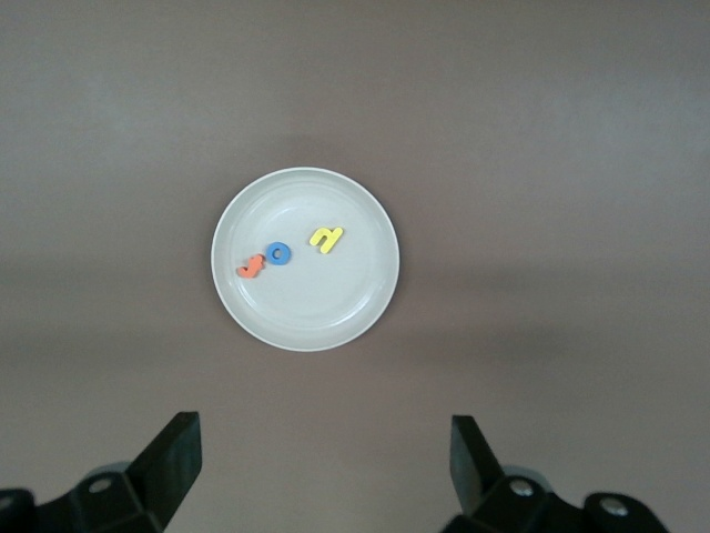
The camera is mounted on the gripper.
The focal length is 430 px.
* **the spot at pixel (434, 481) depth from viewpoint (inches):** 21.3
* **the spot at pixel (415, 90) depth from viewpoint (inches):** 17.7
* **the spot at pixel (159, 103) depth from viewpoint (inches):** 17.3
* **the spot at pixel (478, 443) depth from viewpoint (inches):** 5.0
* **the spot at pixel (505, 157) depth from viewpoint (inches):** 18.4
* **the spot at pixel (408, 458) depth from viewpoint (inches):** 20.9
